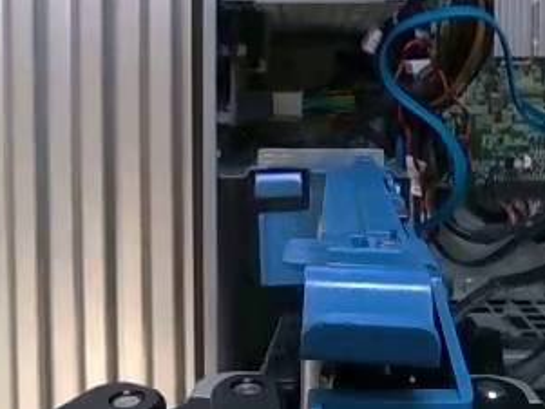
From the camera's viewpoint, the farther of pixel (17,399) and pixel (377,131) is pixel (17,399).
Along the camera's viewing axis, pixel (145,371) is 16.7 inches out.
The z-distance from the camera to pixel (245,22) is 10.5 inches.
